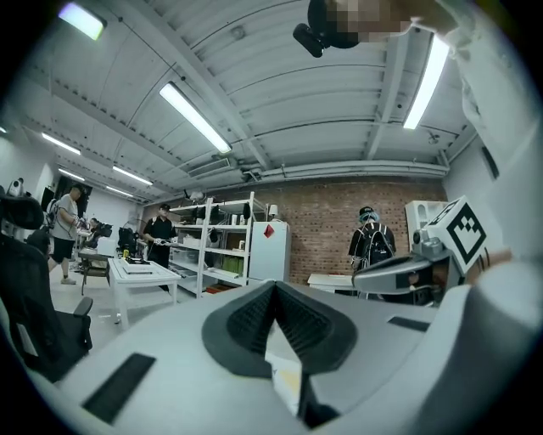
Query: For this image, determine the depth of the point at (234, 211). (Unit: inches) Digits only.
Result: 100.7
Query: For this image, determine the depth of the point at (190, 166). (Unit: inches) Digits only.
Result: 107.3
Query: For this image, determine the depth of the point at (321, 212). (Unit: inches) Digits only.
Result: 87.3
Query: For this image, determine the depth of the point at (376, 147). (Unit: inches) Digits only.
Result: 59.4
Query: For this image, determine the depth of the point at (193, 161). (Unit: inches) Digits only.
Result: 101.3
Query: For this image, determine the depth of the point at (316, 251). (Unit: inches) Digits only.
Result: 82.6
